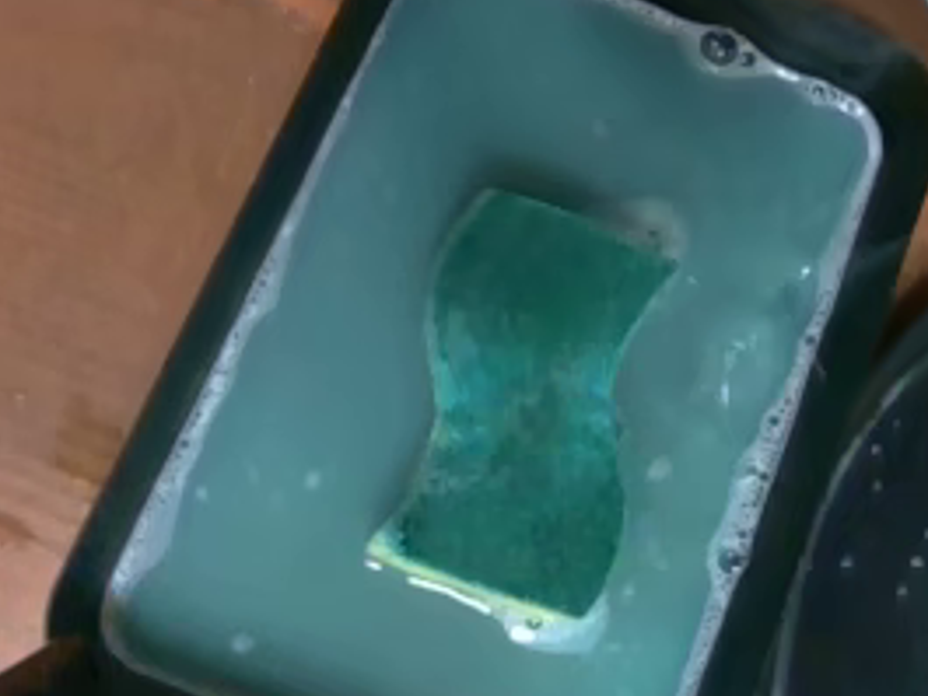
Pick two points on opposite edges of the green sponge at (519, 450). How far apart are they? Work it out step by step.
True size ≈ 11.4 cm
Edge pixels: (492, 588), (568, 211)
Size in the image = √((568 - 492)² + (588 - 211)²) = 385 px
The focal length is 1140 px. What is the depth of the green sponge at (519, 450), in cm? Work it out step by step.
Distance = focal length × true size / size in the image = 1140 × 11.4 / 385 = 33.8 cm
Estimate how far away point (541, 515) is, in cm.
33.3
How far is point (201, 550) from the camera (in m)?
0.336
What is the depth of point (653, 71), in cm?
38.7
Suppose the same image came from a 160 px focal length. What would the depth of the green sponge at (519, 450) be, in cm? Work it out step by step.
Distance = focal length × true size / size in the image = 160 × 11.4 / 385 = 4.7 cm
